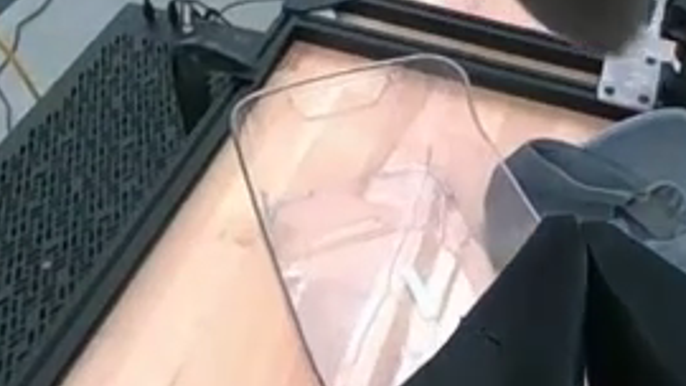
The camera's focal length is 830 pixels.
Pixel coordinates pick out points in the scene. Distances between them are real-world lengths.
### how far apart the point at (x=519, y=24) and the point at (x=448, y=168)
approx. 20.3 centimeters

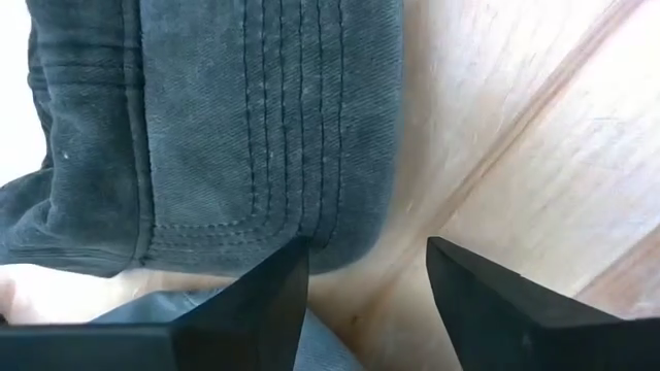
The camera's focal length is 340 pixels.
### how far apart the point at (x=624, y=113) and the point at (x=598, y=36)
approx. 2.1 centimeters

